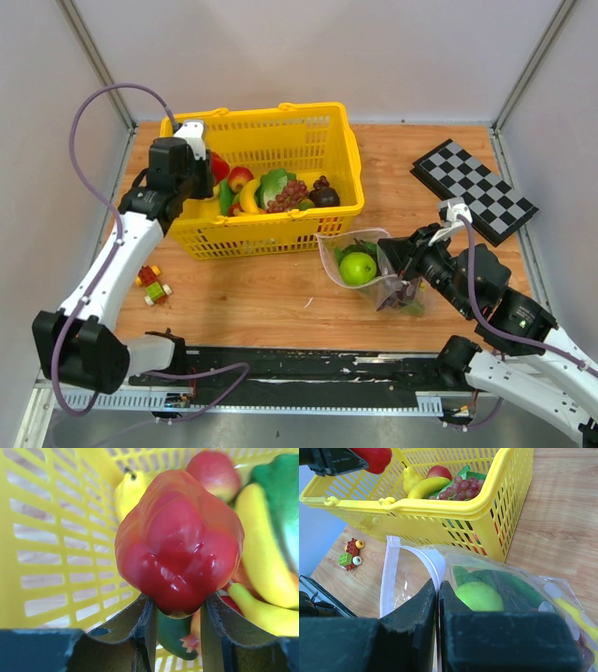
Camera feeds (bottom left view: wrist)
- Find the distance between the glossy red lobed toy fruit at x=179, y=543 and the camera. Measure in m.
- Depth: 0.114m.
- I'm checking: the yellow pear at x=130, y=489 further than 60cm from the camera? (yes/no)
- No.
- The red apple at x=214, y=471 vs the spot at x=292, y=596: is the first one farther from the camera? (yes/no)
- Yes.
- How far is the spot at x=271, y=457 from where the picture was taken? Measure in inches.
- 11.8in from the camera.
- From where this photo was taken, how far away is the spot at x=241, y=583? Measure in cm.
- Looks like 22.8cm.
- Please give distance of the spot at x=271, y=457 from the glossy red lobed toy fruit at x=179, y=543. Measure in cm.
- Around 27.6cm, point to point.
